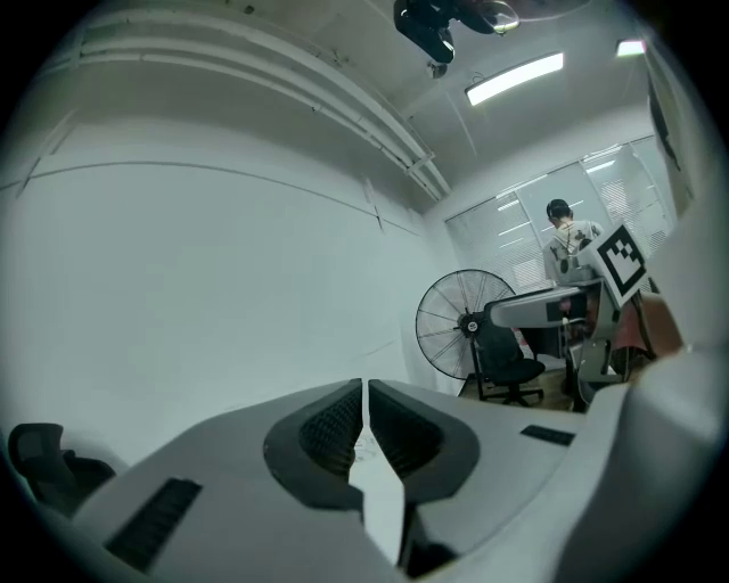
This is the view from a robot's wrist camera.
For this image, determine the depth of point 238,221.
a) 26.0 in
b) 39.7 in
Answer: a
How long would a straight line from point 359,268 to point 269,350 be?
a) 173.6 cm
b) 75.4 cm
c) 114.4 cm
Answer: b
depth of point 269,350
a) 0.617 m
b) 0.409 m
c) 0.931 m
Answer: a
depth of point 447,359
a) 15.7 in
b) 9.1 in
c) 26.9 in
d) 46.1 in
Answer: d
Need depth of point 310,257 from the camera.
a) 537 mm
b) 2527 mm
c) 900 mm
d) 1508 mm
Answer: c
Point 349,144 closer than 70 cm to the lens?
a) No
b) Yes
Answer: a
